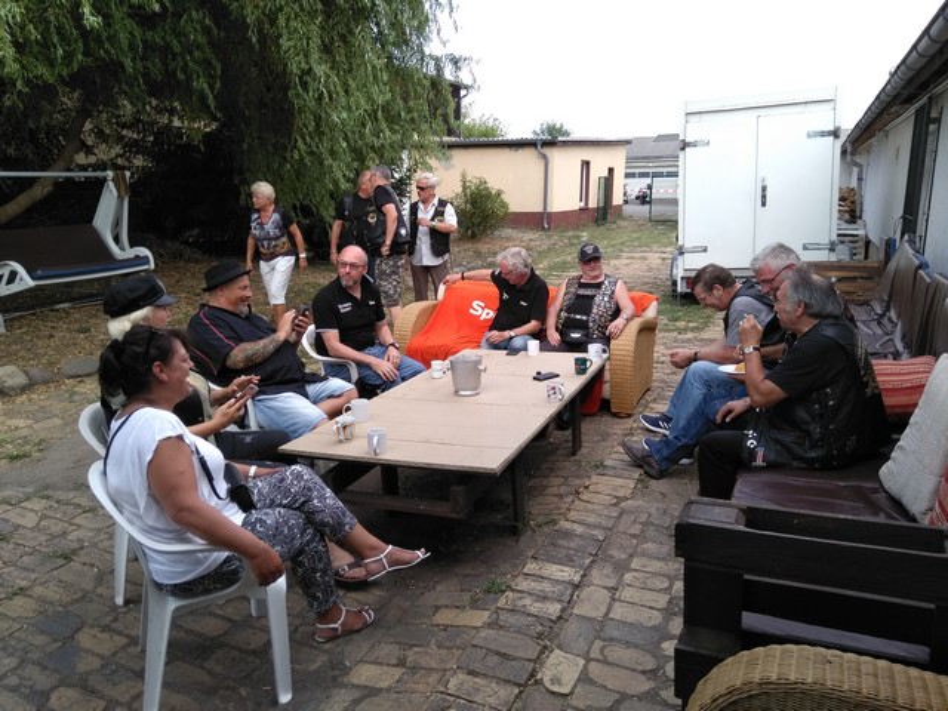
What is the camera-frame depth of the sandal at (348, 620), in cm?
231.6
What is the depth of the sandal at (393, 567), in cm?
206.0
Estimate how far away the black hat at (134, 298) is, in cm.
233.0
